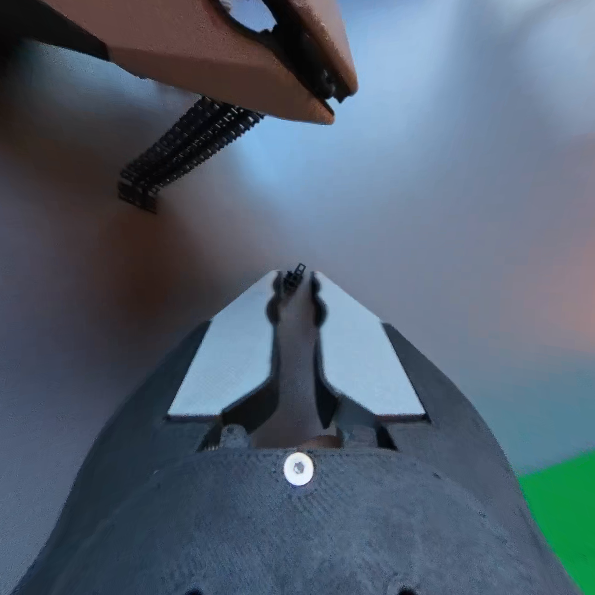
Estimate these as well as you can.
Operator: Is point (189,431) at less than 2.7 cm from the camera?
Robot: no
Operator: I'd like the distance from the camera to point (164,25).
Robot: approx. 6.2 cm
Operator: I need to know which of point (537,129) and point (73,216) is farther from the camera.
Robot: point (537,129)
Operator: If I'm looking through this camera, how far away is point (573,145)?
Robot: approx. 17.9 cm
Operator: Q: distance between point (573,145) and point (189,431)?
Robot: approx. 29.0 cm
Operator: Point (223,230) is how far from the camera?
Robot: approx. 15.8 cm
